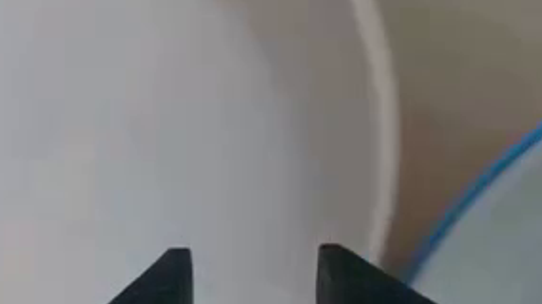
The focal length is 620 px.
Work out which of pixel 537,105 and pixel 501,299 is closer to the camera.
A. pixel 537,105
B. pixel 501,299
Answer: B
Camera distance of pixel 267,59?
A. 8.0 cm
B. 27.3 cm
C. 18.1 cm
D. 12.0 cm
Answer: C
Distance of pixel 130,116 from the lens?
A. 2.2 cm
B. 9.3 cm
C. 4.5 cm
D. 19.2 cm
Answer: D
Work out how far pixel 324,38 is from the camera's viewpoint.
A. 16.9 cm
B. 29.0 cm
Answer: A
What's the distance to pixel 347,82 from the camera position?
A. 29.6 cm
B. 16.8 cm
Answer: B
